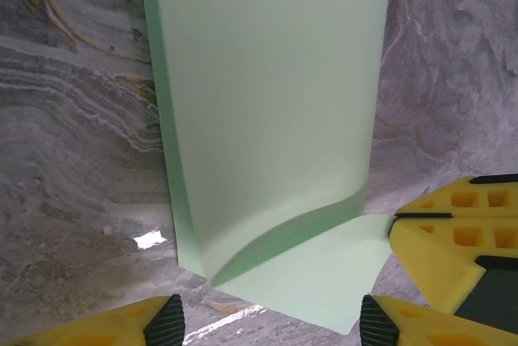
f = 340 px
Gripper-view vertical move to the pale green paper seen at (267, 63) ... Up
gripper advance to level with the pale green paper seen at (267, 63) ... 1.7 inches
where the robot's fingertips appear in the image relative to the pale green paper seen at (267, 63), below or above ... Below
